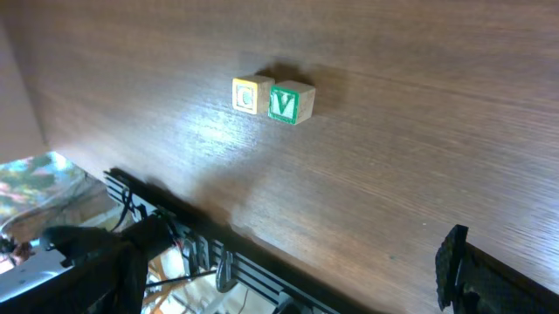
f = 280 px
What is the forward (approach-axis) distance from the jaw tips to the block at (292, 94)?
I'd say 169 mm.
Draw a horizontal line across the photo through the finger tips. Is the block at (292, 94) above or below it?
In the photo, the block at (292, 94) is above the finger tips.
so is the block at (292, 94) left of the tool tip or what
no
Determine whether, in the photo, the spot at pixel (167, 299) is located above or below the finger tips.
In the photo, the spot at pixel (167, 299) is below the finger tips.
